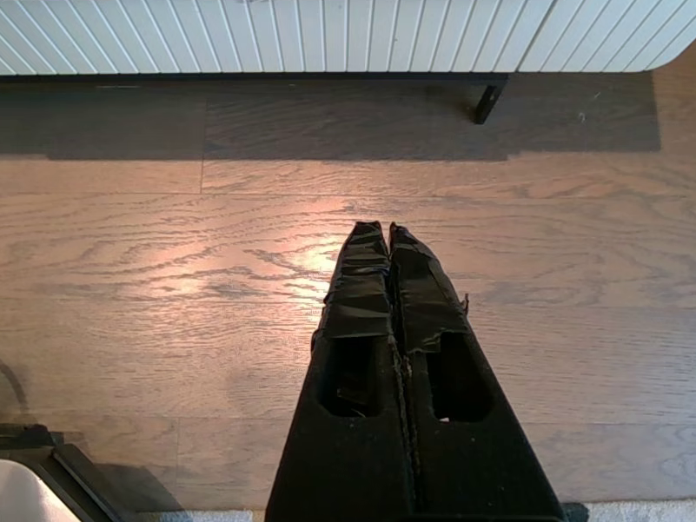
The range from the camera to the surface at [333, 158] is 67.9cm.
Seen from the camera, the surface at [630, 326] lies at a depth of 63.5cm.
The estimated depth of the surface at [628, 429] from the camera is 61.1cm.
